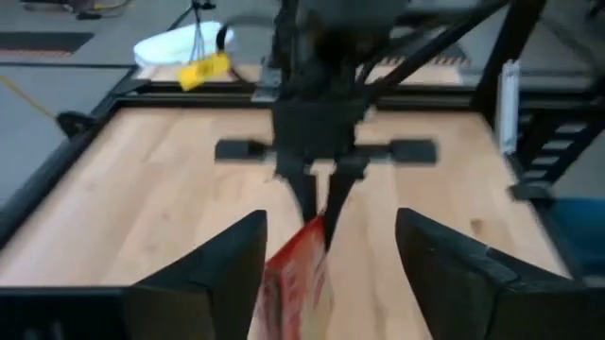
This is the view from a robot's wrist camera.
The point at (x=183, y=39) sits 52.2 inches from the camera.
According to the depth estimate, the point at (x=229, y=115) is 23.4 inches from the camera.
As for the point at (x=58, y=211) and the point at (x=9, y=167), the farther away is the point at (x=9, y=167).
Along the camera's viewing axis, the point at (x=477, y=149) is 20.2 inches out.
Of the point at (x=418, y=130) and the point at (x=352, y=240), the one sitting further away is the point at (x=418, y=130).
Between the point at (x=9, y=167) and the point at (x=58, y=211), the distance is 71.4 inches.
